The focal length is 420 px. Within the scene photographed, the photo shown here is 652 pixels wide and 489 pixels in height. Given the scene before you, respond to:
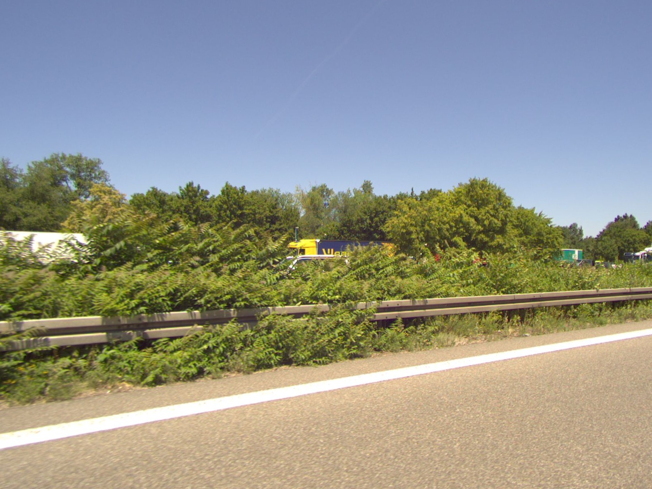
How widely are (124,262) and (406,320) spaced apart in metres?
5.02

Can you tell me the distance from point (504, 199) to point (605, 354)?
40.1 m

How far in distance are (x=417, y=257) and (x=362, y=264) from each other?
2255 millimetres

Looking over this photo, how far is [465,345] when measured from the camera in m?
6.71

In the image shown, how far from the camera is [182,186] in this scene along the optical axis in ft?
189

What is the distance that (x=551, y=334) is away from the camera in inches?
304

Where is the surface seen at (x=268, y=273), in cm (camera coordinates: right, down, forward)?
(-90, 43, 656)

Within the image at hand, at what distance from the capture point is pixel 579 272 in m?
10.4

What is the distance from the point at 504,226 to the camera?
4398 cm

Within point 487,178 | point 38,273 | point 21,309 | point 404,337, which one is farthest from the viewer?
point 487,178

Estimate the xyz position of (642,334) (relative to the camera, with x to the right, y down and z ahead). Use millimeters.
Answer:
(6049, 1650, 8059)

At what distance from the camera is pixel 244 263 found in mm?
6549

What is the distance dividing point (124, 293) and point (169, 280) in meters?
0.65

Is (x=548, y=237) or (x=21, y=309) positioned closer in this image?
(x=21, y=309)

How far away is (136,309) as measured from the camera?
5073 mm

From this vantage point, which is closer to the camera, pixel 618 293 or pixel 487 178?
pixel 618 293

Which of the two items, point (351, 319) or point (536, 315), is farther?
point (536, 315)

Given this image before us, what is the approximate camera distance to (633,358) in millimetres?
6080

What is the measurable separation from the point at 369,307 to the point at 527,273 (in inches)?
172

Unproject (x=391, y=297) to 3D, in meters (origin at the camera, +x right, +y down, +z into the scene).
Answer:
(1.08, 0.86, 7.04)

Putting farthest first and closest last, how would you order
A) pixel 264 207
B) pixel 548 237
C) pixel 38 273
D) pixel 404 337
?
pixel 264 207, pixel 548 237, pixel 404 337, pixel 38 273

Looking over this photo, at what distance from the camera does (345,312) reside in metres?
6.35

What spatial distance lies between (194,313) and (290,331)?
4.25ft
